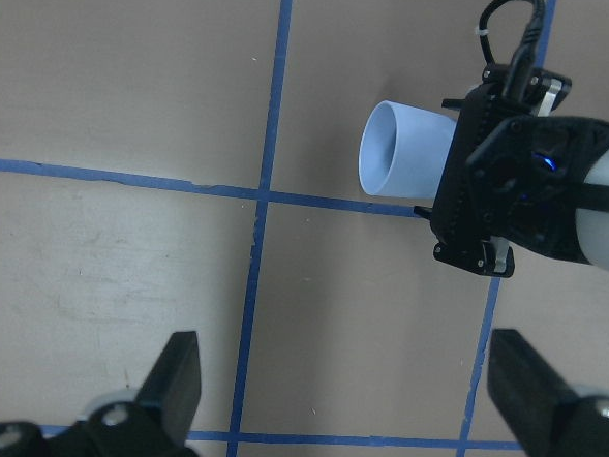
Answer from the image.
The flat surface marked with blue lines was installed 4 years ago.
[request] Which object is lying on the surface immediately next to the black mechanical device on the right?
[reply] A white cup.
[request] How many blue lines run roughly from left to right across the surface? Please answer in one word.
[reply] Two
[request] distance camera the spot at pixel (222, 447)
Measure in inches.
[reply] About 18.6 inches.
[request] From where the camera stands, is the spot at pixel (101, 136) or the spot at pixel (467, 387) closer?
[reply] The spot at pixel (101, 136).
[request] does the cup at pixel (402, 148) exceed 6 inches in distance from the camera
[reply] Yes.
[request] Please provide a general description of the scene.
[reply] A flat, greyish-beige surface is marked with a grid of blue lines. A white cup lies on its side near the upper right, beside a black mechanical device with a cable and a white section attached. Dark gripper parts are partly visible in the lower corners.
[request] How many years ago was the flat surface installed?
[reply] The flat surface was installed 4 years ago.
